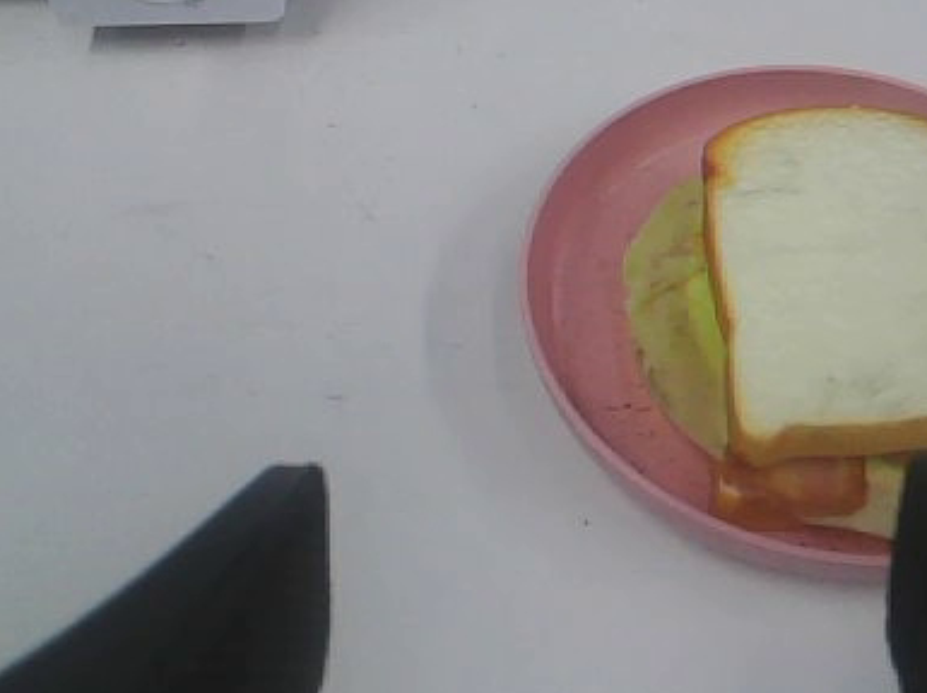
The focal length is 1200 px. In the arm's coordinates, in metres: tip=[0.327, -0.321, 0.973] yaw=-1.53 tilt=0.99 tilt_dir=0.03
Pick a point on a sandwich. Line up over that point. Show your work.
Sandwich: at (875, 297)
Spot straight below the gripper: below the image
Error right in the image ≈ 0.092 m
Error up in the image ≈ 0.157 m
Image right, in the arm's axes = (cos(yaw), sin(yaw)) = (cos(-1.53), sin(-1.53)) = (0.041, -0.999)
Image up, in the arm's axes = (-sin(yaw), cos(yaw)) = (0.999, 0.041)
Move = error right × image right + error up × image up = 0.092 × (0.041, -0.999) + 0.157 × (0.999, 0.041) = (0.161, -0.085) m
Goal = tip + move = (0.327, -0.321) + (0.161, -0.085) = (0.488, -0.406) m
Distance to move = √(0.161² + (-0.085)²) = 0.182 m
Lined up before the move (within 0.02 m)? 0.182 ≥ 0.02, so no
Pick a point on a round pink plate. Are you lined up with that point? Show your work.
Round pink plate: at (576, 220)
Spot straight below the gripper: below the image
Error right in the image ≈ 0.000 m
Error up in the image ≈ 0.218 m
Image right, in the arm's axes = (cos(yaw), sin(yaw)) = (cos(-1.53), sin(-1.53)) = (0.041, -0.999)
Image up, in the arm's axes = (-sin(yaw), cos(yaw)) = (0.999, 0.041)
Move = error right × image right + error up × image up = 0.000 × (0.041, -0.999) + 0.218 × (0.999, 0.041) = (0.218, 0.009) m
Goal = tip + move = (0.327, -0.321) + (0.218, 0.009) = (0.545, -0.312) m
Distance to move = √(0.218² + 0.009²) = 0.218 m
Lined up (within 0.02 m)? 0.218 ≥ 0.02, so no
